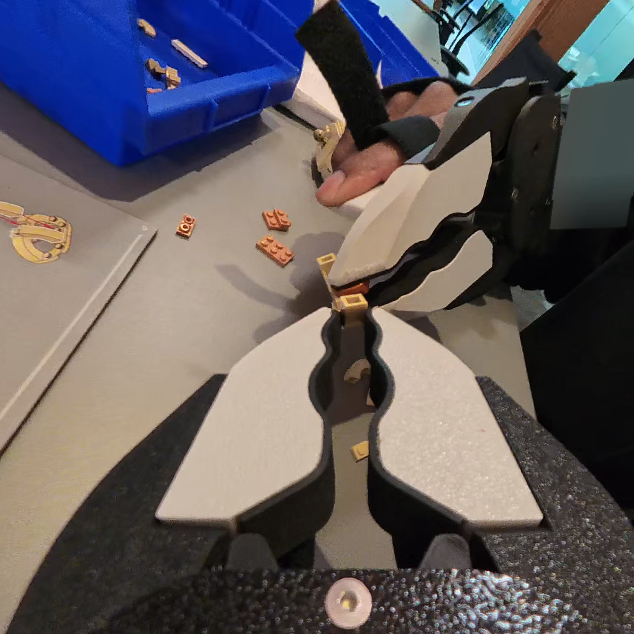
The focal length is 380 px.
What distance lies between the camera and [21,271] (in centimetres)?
18.9

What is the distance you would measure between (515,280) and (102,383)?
0.40m

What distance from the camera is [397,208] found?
5.66 inches

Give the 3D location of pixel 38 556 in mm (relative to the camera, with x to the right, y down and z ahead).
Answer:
(-92, 81, 132)

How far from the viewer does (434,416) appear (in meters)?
0.08

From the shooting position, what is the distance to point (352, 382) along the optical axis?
23.7 centimetres

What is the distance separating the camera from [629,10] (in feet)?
11.57

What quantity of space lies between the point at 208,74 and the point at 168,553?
422mm

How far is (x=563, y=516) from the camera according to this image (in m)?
0.06

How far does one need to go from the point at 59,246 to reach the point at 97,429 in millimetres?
98

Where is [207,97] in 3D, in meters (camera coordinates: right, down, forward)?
(-0.066, -0.136, 0.260)

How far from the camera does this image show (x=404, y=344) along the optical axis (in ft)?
0.34

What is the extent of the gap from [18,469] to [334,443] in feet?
0.44

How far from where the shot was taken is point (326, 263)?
15.9 centimetres

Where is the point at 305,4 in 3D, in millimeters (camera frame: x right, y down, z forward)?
(-5, -253, 335)

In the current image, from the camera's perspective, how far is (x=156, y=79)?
1.108 ft

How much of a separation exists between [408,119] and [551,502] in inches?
6.54
